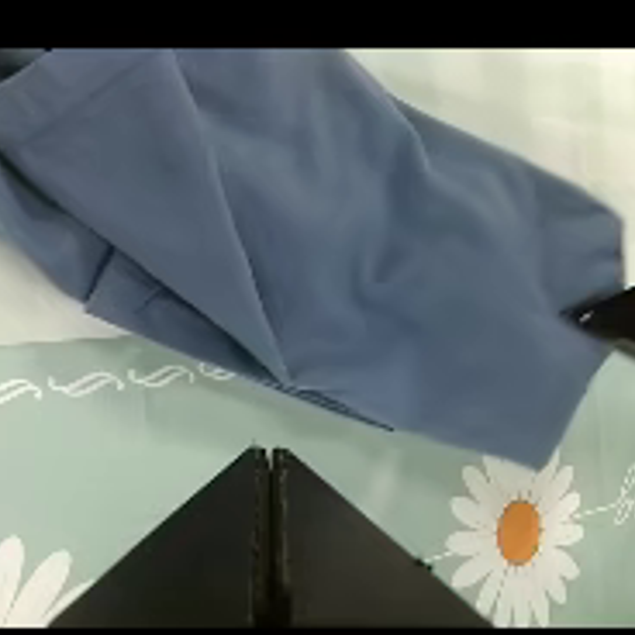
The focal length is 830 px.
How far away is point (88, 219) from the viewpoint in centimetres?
33.9

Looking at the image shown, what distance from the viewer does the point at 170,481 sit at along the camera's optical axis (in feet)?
1.161

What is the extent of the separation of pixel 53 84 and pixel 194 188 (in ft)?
0.233

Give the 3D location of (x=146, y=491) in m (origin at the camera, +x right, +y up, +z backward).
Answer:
(-0.072, -0.074, -0.347)

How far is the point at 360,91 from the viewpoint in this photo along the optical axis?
1.416ft

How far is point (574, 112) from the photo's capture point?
0.540 meters

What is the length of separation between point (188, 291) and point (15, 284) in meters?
0.074

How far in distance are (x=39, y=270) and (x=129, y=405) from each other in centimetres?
6.7

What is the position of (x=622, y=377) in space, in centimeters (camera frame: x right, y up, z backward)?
(20.1, -4.0, -55.3)

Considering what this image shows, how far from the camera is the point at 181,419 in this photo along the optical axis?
359 mm

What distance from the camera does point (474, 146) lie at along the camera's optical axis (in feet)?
1.579

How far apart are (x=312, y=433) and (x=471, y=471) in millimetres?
113

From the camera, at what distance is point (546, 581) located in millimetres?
495

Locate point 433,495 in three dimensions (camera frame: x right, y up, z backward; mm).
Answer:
(62, -96, -446)

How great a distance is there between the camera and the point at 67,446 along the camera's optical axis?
12.92 inches

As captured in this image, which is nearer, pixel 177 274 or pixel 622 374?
pixel 177 274

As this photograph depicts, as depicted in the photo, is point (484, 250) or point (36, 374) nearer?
point (36, 374)

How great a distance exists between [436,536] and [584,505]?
12.9 centimetres

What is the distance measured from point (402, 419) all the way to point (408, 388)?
0.017 metres

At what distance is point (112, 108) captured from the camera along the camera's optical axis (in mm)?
350

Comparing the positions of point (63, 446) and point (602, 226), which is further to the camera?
point (602, 226)
